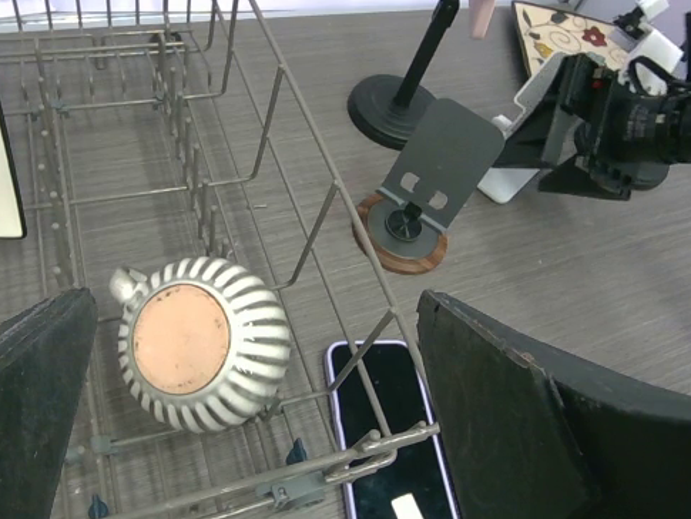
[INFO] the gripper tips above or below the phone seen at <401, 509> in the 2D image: Above
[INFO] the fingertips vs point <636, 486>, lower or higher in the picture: Higher
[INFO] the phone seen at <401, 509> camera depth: 38.0 centimeters
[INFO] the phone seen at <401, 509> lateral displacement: Right: 9.5 centimeters
